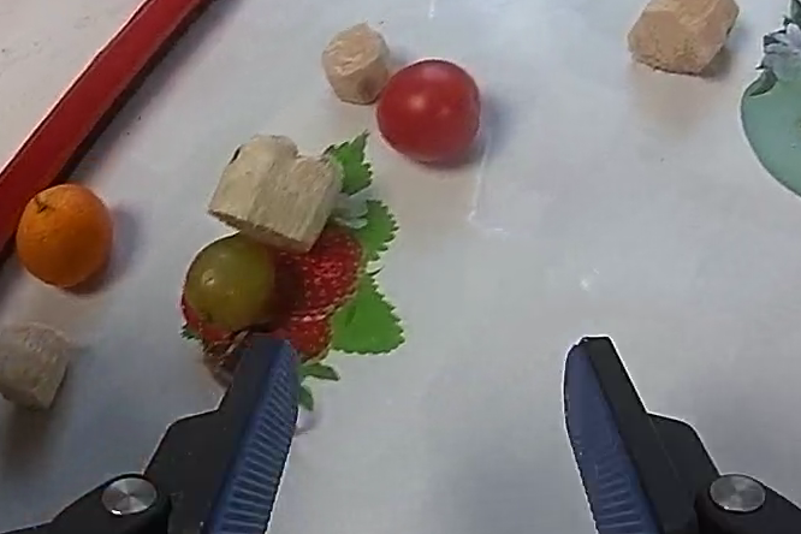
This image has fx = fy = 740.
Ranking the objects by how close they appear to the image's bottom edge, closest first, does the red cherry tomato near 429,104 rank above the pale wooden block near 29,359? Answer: no
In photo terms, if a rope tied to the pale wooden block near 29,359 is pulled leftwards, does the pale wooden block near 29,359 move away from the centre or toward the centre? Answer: away from the centre
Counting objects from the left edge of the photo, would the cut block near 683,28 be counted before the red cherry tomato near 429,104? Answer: no
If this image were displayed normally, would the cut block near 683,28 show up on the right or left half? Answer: right
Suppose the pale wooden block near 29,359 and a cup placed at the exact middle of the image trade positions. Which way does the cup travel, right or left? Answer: left
